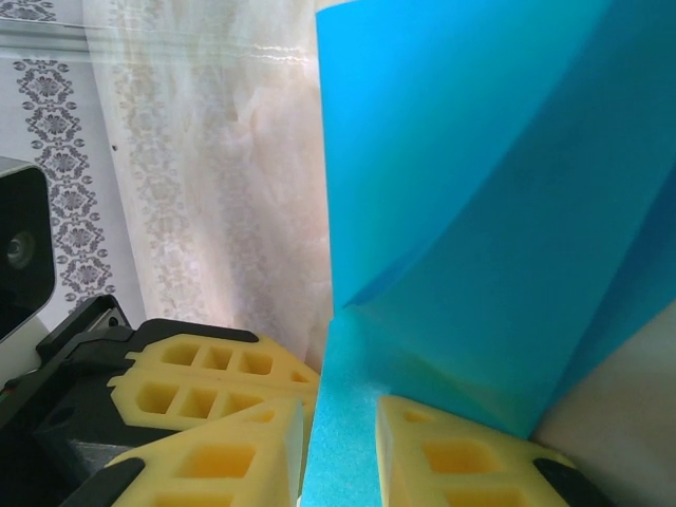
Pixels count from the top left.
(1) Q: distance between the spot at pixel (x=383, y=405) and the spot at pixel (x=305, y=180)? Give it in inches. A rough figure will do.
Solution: approx. 3 in
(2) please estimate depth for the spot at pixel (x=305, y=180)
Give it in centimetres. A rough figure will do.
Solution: approx. 12 cm
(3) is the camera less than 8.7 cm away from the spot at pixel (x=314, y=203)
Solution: no
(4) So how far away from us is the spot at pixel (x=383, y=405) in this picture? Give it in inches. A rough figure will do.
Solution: approx. 3 in
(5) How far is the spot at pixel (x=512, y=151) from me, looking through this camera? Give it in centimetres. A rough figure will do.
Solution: approx. 6 cm
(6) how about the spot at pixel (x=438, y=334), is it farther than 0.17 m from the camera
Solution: no
